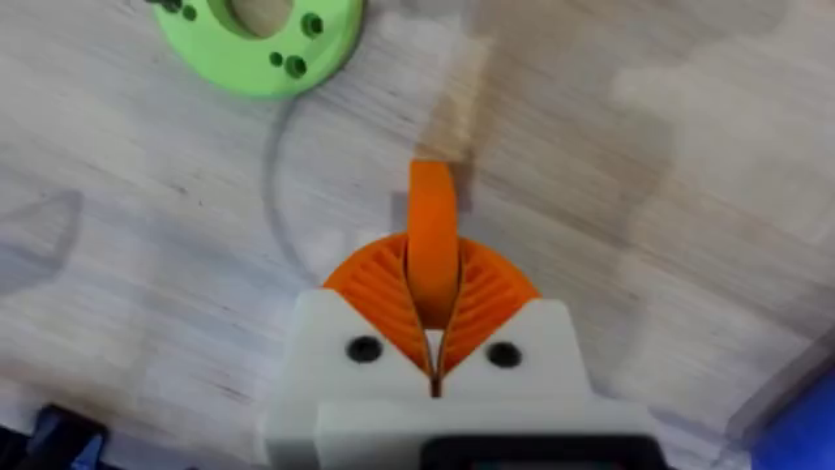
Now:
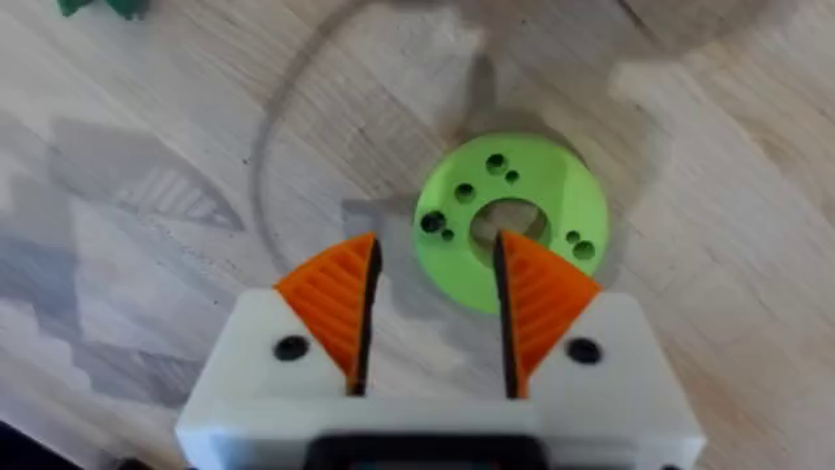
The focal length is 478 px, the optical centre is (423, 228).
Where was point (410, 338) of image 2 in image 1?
[238, 174]
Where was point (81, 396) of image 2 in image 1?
out of view
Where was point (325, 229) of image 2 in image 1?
[103, 69]
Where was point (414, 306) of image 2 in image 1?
[225, 133]
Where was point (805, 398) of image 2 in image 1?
[679, 114]
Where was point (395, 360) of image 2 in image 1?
[236, 206]
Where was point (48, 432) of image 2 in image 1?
out of view
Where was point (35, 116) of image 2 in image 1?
out of view
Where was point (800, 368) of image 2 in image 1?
[656, 76]
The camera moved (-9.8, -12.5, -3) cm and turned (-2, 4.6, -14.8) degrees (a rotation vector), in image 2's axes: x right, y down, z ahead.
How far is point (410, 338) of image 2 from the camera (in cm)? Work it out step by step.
In image 1: (238, 174)
Lens distortion: small
Without the rotation = (238, 174) rotated by (2, -4.6, 14.8) degrees = (215, 103)
Disparity in y = 103 - 338 = -235 px
Pixels from centre = 103 - 228 = -125 px
Depth = (focal length * move down - pixels from centre * move ahead) / disparity = (478 * (-12.5) - (-125) * (-3)) / (-235) = (-5975 - 375) / (-235) = -6350 / (-235) = 27.0 cm
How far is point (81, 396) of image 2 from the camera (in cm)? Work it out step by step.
In image 1: out of view, so can't triangulate
Estimated depth ~ 31.5 cm
